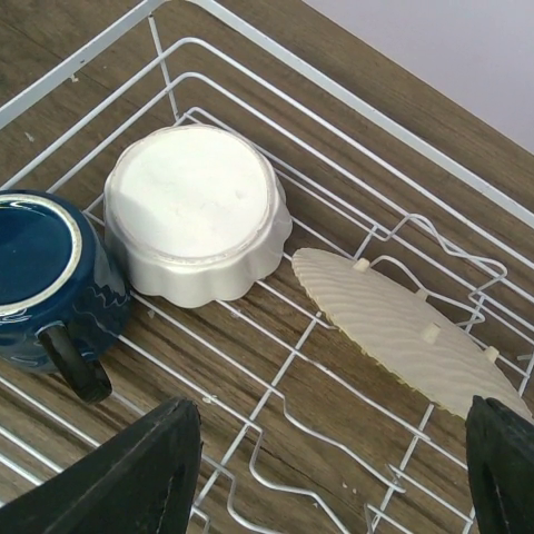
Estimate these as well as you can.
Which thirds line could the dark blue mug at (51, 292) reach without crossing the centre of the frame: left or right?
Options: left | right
left
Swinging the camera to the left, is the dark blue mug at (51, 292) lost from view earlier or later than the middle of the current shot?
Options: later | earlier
later
